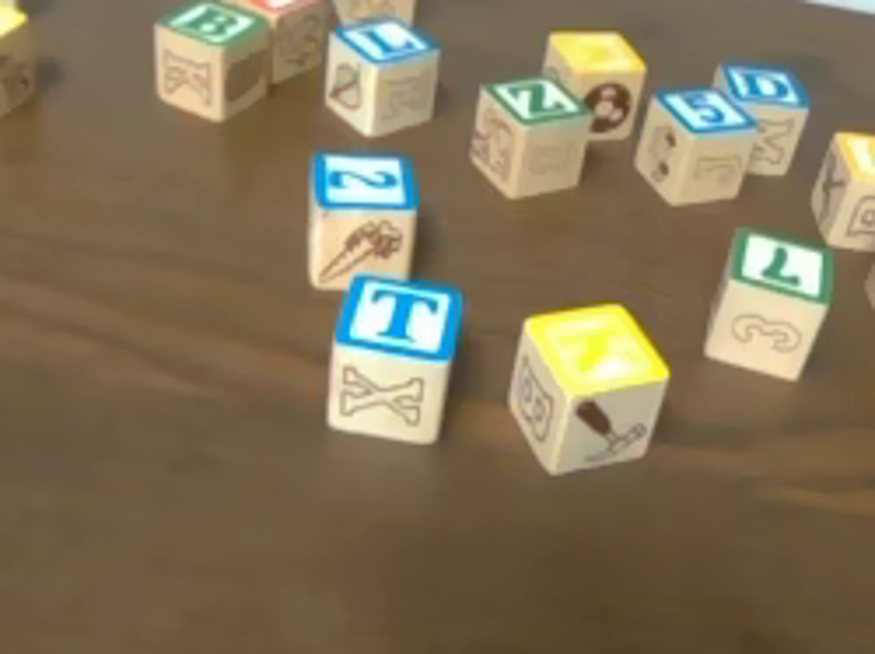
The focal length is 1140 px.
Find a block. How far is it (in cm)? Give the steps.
Position in the image: (586, 372)
Edge pixels: (513, 402), (668, 371)
Size in pixels = √((668 − 513)² + (402 − 371)²) = 158 px
Actual size ≈ 4.2 cm
Depth = focal length × actual size / size in pixels = 1140 × 4.2 / 158 = 30.3 cm
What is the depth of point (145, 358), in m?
0.308
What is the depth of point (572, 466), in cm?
29.7
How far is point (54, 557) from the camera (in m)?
0.256
